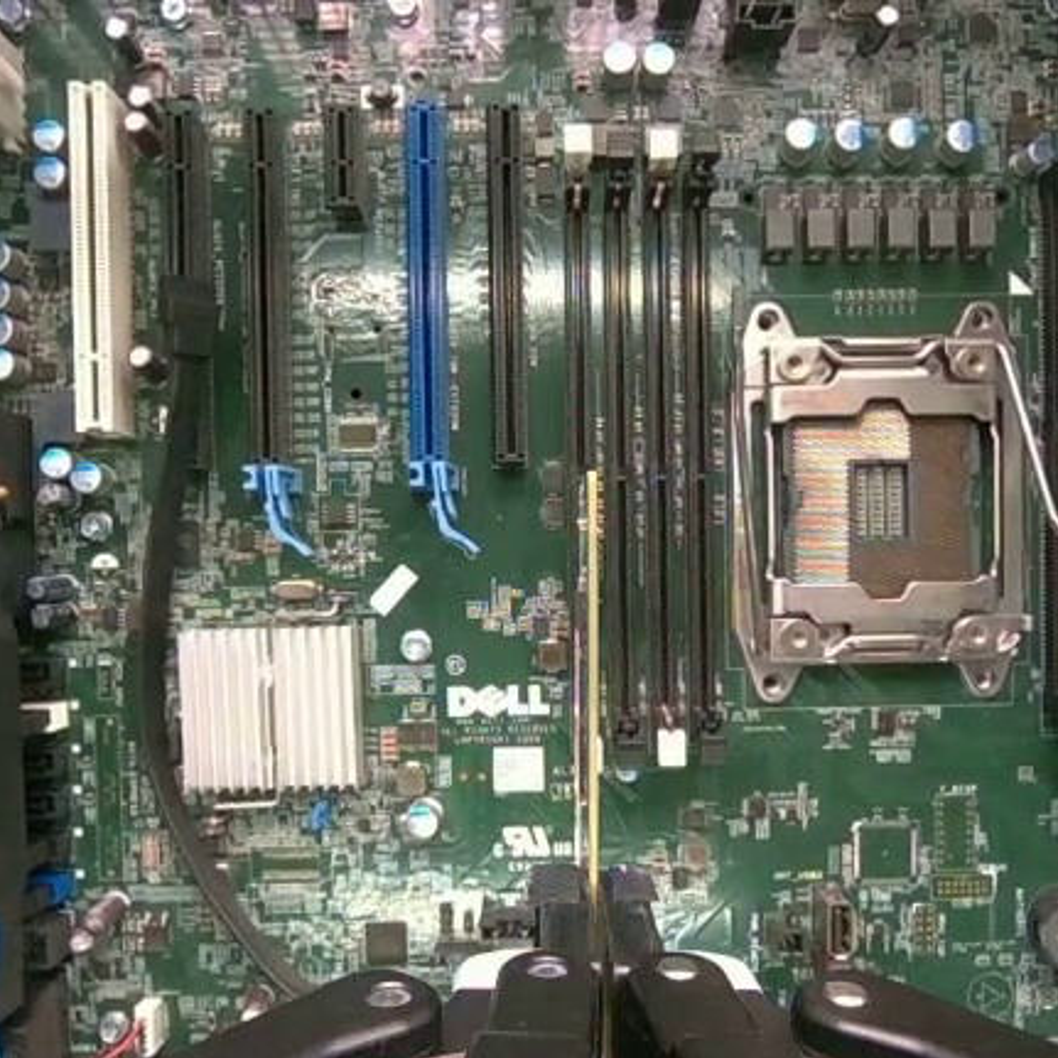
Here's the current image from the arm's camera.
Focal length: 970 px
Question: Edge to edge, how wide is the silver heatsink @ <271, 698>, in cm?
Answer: roughly 4.5cm

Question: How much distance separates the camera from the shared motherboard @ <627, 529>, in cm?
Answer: Somewhere near 25.0cm.

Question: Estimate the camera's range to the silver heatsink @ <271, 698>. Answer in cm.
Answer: Roughly 24.6cm from the viewpoint.

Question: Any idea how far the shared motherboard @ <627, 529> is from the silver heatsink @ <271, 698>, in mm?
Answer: approx 101mm

